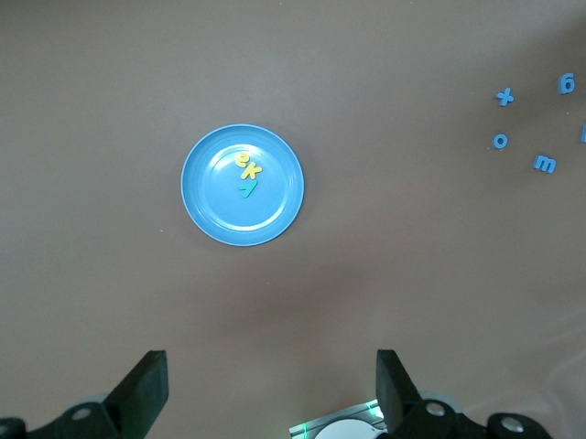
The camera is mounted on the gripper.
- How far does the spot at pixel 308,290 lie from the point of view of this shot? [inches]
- 25.1 in
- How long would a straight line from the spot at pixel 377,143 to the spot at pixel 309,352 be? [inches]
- 15.6 in
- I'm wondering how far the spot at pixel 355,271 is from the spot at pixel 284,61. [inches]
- 14.9 in
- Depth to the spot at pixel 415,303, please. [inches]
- 26.0 in
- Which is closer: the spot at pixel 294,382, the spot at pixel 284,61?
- The spot at pixel 284,61
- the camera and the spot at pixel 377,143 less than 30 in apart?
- Yes
